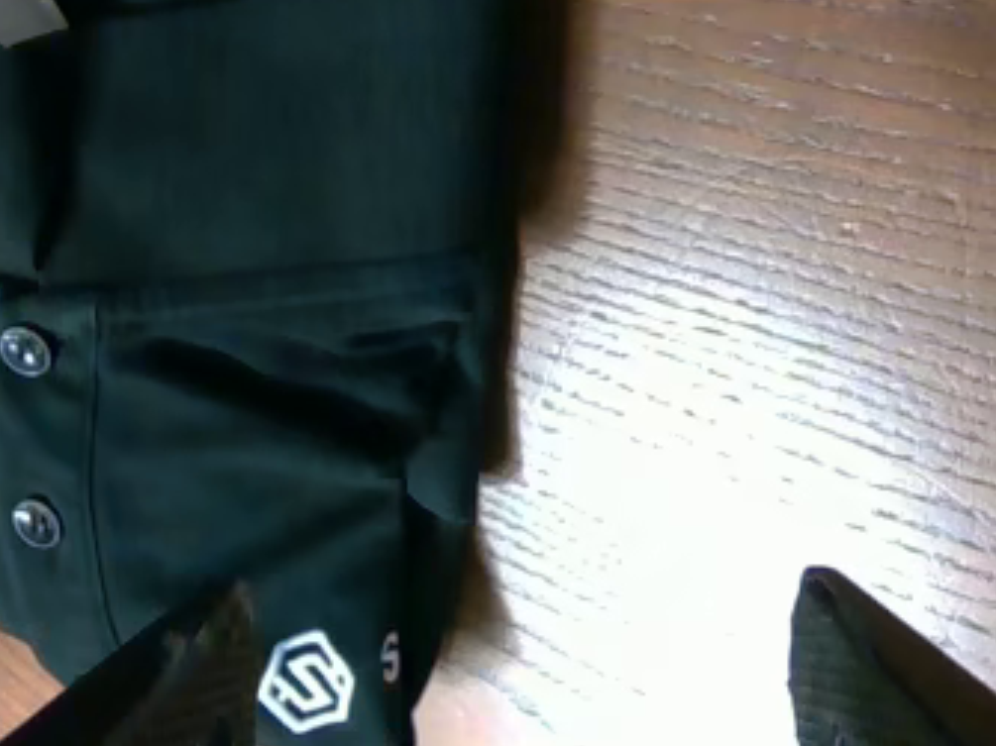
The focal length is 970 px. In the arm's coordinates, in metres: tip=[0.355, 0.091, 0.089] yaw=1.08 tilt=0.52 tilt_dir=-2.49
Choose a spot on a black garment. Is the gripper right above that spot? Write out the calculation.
Black garment: pixel (191, 182)
Where the gripper would land: (771, 377)
Gap right in the image ≈ -0.105 m
Gap up in the image ≈ 0.035 m
Image right, in the arm's axes = (cos(yaw), sin(yaw)) = (cos(1.08), sin(1.08)) = (0.471, 0.882)
Image up, in the arm's axes = (-sin(yaw), cos(yaw)) = (-0.882, 0.471)
Move = gap right * image right + gap up * image up = -0.105 * (0.471, 0.882) + 0.035 * (-0.882, 0.471) = (-0.080, -0.076) m
Target = tip + move = (0.355, 0.091) + (-0.080, -0.076) = (0.275, 0.015) m
Length of the move = sqrt((-0.080)^2 + (-0.076)^2) = 0.110 m
Lined up (within 0.02 m)? 0.110 >= 0.02, so no
